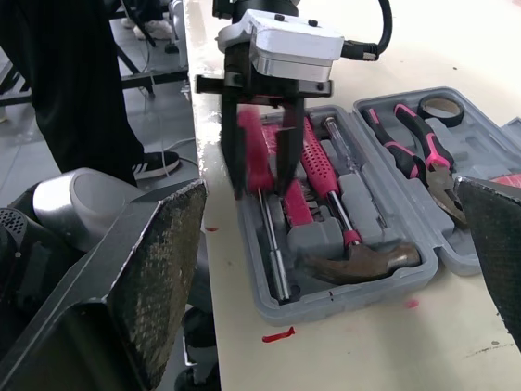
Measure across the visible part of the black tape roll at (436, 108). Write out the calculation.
Real size ≈ 4.3 cm
Edge pixels: (419, 102), (463, 117)
Size in the image = √((463 − 419)² + (117 − 102)²) = 46 px
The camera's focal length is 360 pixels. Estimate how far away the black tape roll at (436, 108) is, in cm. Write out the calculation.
Depth = focal length × real size / size in the image = 360 × 4.3 / 46 = 33.7 cm
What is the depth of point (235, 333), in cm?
21.4
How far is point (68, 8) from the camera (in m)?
0.817
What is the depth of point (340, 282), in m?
0.227
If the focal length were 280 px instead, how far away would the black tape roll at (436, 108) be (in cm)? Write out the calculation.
Depth = focal length × real size / size in the image = 280 × 4.3 / 46 = 26.2 cm
